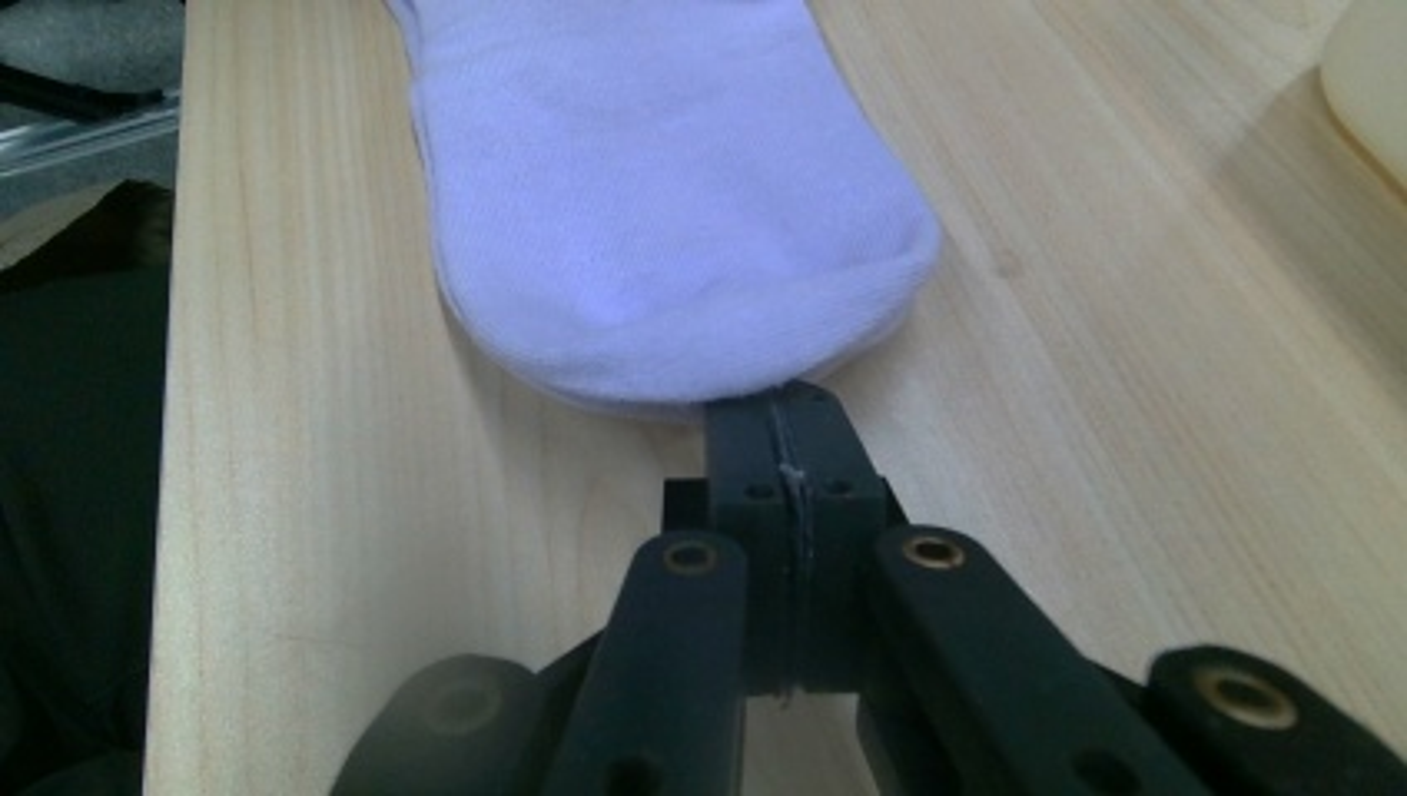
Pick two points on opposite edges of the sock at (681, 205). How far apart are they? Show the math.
Actual size ≈ 9.0 cm
Edges: (433, 205), (924, 205)
Apparent size = 924 − 433 = 491 px
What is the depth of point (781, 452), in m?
0.082
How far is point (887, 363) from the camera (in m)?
0.124
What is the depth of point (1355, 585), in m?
0.102
